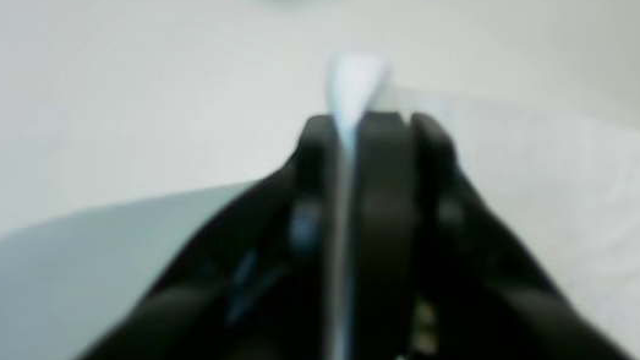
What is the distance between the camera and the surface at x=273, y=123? The depth is 0.257 metres.
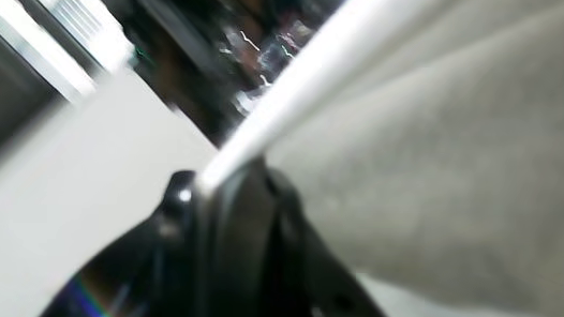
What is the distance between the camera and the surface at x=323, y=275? The depth is 0.091 metres.
